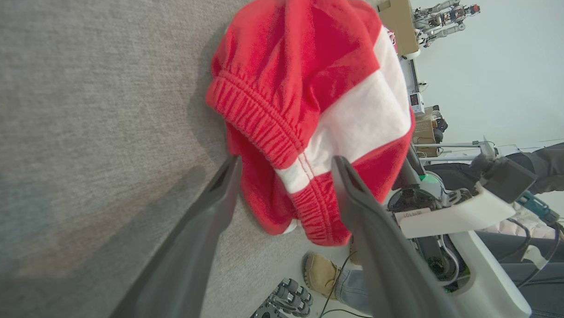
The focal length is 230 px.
(1) Which is nearer in depth, the spot at pixel <404, 108> or the spot at pixel <278, 276>?
A) the spot at pixel <404, 108>
B) the spot at pixel <278, 276>
Solution: A
(2) Which is nearer in depth, the spot at pixel <275, 85> or the spot at pixel <532, 113>?
A) the spot at pixel <532, 113>
B) the spot at pixel <275, 85>
Solution: B
(3) Which is nearer in depth, the spot at pixel <514, 101> or the spot at pixel <141, 85>?
A) the spot at pixel <141, 85>
B) the spot at pixel <514, 101>
Solution: A
(4) How far from the camera would you say the elastic waistband @ <265, 129> is?
A) 4.0 in
B) 0.6 in
C) 2.1 in
D) 1.1 in
Solution: A
(5) What's the range from the camera to the spot at pixel <111, 173>?
A) 2.4 in
B) 5.1 in
C) 3.5 in
Solution: C
(6) Find the real distance, not the image one, between the elastic waistband @ <265, 129> and the spot at pixel <532, 113>.
A) 30.3 in
B) 53.6 in
C) 95.0 in
D) 168.5 in
Solution: D
